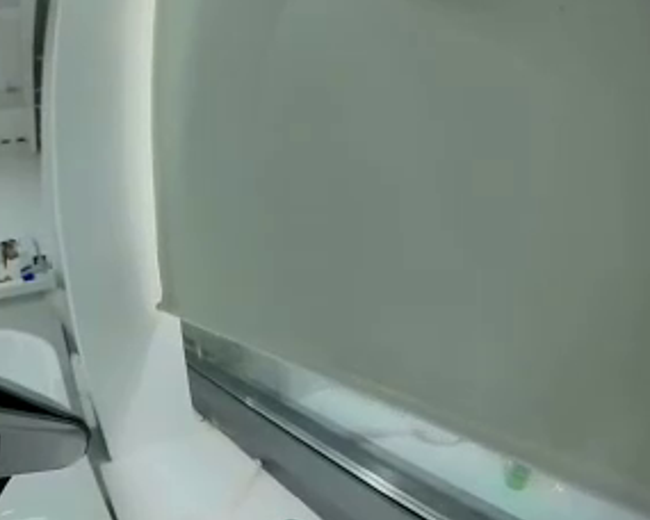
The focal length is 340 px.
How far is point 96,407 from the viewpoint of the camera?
0.557m

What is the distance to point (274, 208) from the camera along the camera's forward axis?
33.5 centimetres

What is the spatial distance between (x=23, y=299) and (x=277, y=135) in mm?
1345

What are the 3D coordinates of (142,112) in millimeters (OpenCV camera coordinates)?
(-321, -287, 602)

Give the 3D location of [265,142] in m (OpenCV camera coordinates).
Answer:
(-0.056, -0.116, 0.346)

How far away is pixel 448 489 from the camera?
394 mm

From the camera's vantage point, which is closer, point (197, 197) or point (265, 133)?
point (265, 133)

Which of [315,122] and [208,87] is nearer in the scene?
[315,122]

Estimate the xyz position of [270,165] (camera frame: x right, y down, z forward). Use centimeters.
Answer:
(-5.1, -9.2, 34.0)

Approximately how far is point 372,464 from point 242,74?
54.5cm

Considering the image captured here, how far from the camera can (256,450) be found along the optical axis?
0.554 meters

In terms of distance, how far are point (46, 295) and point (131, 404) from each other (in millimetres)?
903

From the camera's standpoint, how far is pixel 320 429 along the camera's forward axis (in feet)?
1.910

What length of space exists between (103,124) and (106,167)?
7.9 centimetres

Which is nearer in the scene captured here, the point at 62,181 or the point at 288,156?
the point at 288,156

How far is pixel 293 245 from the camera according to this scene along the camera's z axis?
31.4cm

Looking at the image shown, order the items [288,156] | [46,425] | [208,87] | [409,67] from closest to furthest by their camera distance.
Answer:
[46,425], [409,67], [288,156], [208,87]

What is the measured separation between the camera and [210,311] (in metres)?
0.448

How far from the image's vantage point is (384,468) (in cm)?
45.2

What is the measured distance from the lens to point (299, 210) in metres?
0.307

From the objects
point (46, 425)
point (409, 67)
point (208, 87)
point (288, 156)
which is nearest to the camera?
point (46, 425)

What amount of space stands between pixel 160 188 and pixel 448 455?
2.133ft

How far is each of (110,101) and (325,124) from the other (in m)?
0.509
